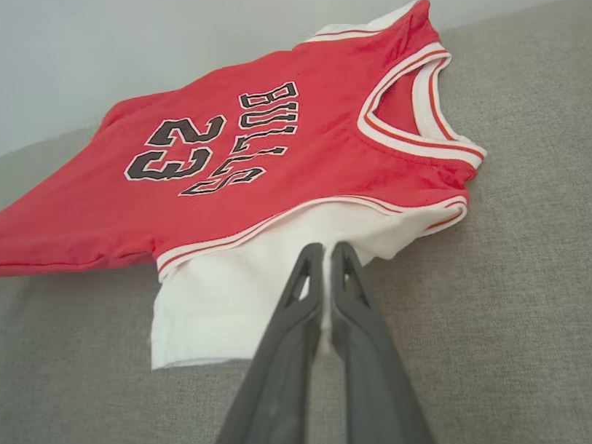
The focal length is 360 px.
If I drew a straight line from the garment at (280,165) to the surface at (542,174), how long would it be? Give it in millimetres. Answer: 182
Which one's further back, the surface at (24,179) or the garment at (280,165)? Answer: surface at (24,179)
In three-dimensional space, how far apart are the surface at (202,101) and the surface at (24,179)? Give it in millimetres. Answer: 247
